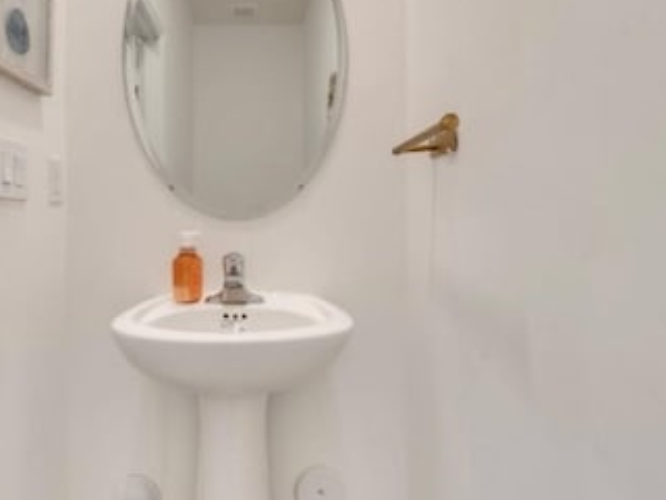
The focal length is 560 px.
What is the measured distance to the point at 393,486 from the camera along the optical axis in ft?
4.90

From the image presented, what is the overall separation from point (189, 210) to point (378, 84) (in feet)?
1.90

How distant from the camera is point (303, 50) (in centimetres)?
144

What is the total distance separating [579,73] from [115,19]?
44.1 inches

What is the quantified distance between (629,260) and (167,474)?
1206 mm

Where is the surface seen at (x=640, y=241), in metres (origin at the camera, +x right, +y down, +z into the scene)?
(0.31, -0.01, 0.62)

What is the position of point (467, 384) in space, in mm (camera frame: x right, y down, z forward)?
(236, 240, 1079)

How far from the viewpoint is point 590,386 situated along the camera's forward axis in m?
0.71

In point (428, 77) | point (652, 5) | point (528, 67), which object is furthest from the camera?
point (428, 77)

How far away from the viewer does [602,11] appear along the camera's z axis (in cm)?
66

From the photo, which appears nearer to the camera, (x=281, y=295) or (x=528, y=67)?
(x=528, y=67)

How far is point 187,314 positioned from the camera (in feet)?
4.16

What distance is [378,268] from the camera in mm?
1462

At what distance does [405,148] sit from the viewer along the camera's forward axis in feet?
3.94

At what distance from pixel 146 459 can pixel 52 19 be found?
109 centimetres

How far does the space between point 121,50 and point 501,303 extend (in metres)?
1.07

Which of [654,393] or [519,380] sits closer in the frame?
[654,393]

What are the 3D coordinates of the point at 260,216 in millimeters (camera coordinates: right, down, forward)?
(-192, -88, 1426)

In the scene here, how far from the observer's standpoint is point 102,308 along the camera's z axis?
1373 millimetres

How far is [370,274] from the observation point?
146 centimetres

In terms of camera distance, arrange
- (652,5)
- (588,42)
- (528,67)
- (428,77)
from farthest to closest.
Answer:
(428,77) → (528,67) → (588,42) → (652,5)

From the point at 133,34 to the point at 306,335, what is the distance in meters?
0.90

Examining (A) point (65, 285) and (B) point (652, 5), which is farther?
(A) point (65, 285)
